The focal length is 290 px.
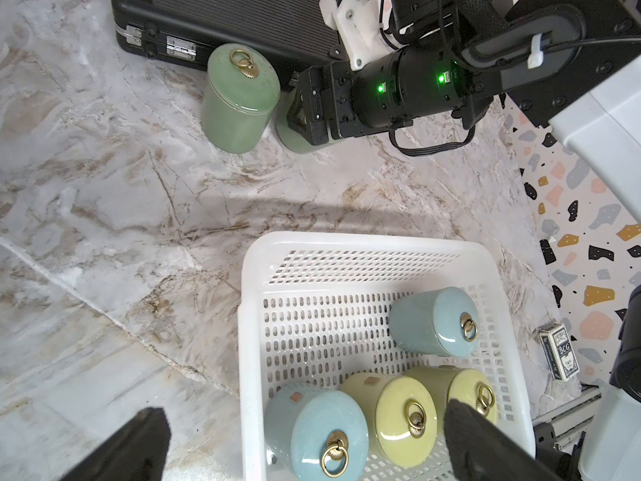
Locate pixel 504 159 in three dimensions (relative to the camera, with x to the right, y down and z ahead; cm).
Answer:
(42.1, -17.3, 70.0)

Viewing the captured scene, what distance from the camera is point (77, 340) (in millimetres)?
254

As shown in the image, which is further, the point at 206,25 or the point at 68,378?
the point at 206,25

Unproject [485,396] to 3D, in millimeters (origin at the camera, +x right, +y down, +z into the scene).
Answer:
(191, 170, 338)

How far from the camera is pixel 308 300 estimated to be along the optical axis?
14.57 inches

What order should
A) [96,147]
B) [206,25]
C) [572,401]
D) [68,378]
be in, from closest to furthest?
[68,378] < [96,147] < [206,25] < [572,401]

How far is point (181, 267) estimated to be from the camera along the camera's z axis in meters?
0.312

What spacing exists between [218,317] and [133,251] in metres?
0.110

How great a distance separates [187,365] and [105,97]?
29.3 cm

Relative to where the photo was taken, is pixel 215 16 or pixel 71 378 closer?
pixel 71 378

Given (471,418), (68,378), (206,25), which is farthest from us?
(206,25)

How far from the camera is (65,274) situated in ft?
0.863

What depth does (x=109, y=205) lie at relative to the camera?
296 millimetres

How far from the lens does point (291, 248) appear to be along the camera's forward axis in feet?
0.893

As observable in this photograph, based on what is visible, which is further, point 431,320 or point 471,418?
point 431,320

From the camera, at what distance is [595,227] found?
661mm

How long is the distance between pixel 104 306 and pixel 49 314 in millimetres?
42

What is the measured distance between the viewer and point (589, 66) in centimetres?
17.3

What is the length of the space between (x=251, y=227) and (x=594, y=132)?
1.028 ft

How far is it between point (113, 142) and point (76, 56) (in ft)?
0.334

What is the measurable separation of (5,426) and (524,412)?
0.532m

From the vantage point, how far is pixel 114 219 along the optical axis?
29.4 cm

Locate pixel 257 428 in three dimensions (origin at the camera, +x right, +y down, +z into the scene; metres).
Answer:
(-0.049, 0.135, 0.213)
